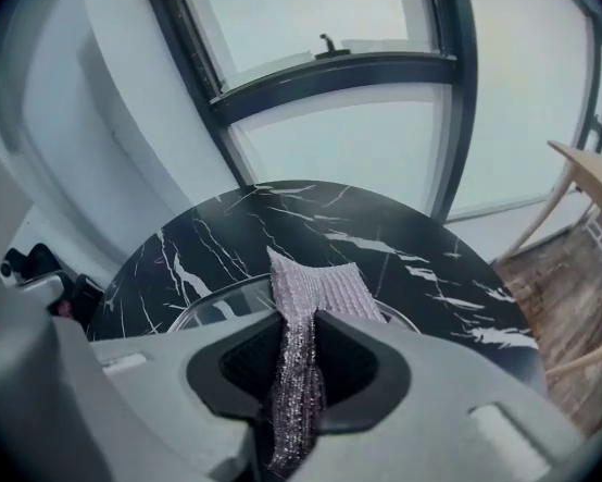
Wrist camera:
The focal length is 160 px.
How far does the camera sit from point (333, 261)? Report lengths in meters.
0.174 meters
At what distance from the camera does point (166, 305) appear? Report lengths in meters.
0.200 meters
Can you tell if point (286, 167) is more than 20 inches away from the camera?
yes
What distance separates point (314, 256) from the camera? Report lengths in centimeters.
18.6 centimeters
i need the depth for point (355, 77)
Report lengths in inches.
13.8 inches
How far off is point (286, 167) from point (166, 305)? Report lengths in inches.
25.1 inches
